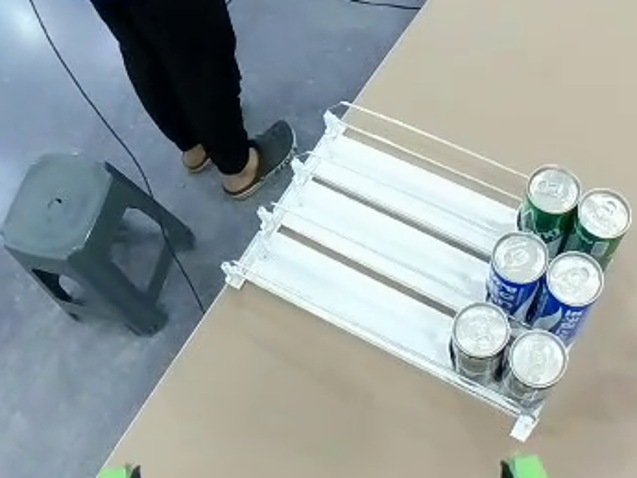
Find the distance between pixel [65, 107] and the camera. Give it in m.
2.132 m.
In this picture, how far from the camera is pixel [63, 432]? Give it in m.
1.636 m.
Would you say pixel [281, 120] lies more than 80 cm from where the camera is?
Yes.
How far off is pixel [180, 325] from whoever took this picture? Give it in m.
1.720 m.
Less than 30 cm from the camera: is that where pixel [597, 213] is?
No.
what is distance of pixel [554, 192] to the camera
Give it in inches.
23.4 in.
